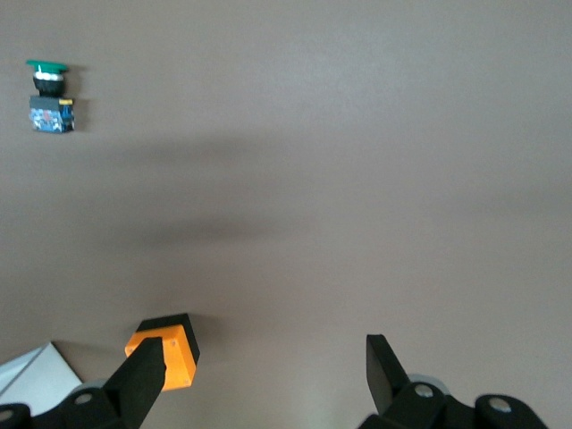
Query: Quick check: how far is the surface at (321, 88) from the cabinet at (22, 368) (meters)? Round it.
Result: 0.53 meters
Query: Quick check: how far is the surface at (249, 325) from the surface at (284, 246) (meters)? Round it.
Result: 0.14 meters
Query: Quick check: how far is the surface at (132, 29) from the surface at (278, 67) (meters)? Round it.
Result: 0.17 meters
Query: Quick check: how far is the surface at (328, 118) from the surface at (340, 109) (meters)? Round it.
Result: 0.02 meters
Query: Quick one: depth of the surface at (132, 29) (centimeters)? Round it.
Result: 40 centimeters
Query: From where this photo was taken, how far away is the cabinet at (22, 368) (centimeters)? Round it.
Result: 46 centimeters
